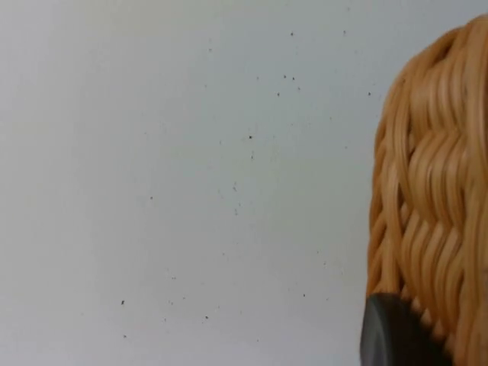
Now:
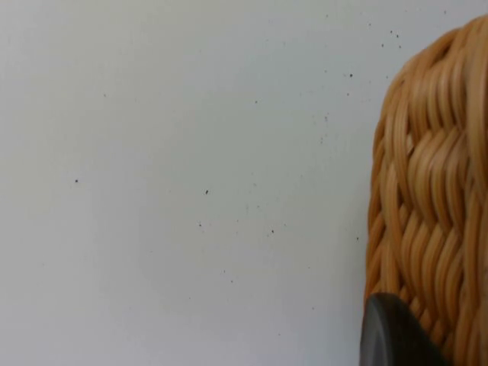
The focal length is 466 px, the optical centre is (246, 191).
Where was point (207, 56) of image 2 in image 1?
[84, 169]
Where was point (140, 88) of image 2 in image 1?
[18, 226]
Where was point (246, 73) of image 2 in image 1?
[132, 172]
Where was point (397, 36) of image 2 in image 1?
[296, 77]
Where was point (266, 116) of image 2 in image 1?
[166, 207]
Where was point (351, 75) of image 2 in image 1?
[252, 135]
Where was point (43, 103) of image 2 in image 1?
out of view
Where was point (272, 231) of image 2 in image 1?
[205, 320]
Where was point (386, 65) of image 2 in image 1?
[291, 111]
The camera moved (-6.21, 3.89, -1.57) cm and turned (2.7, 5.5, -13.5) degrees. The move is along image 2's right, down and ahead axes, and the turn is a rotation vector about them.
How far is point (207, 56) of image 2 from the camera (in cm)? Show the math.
Match in image 1: (84, 169)
Lens distortion: small
With the camera's turn undone = (84, 169) rotated by (-2.7, -5.5, 13.5) degrees = (40, 146)
Shift in x = 40 - 207 = -167 px
Pixels from centre = 40 - 246 = -206 px
Depth = (focal length * move right - pixels from centre * move ahead) / shift = (466 * (-6.21) - (-206) * (-1.57)) / (-167) = (-2893.86 - 323.42) / (-167) = -3217.28 / (-167) = 19.3 cm
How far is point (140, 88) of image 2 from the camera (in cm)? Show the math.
Match in image 1: (18, 226)
Lens distortion: small
With the camera's turn undone = (18, 226) rotated by (-2.7, -5.5, 13.5) degrees = (-45, 188)
Shift in x = -45 - 140 = -185 px
Pixels from centre = -45 - 246 = -291 px
Depth = (focal length * move right - pixels from centre * move ahead) / shift = (466 * (-6.21) - (-291) * (-1.57)) / (-185) = (-2893.86 - 456.87) / (-185) = -3350.73 / (-185) = 18.1 cm
